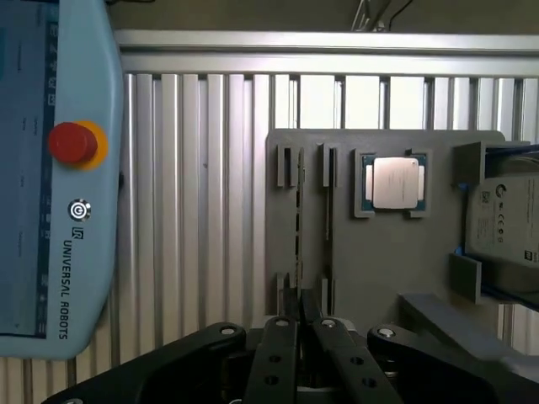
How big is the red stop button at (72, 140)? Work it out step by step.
True span ≈ 2.8 cm
Opposite edges: (72, 123), (72, 163)
Apparent span = 163 - 123 = 40 px
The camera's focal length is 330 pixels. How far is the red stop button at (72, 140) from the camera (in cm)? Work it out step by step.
Distance = focal length × true span / apparent span = 330 × 2.8 / 40 = 23.1 cm
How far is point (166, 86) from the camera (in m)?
0.29
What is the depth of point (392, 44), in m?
0.29
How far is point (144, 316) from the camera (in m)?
0.30
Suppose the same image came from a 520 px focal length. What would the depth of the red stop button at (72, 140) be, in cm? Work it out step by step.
Distance = focal length × true span / apparent span = 520 × 2.8 / 40 = 36.4 cm
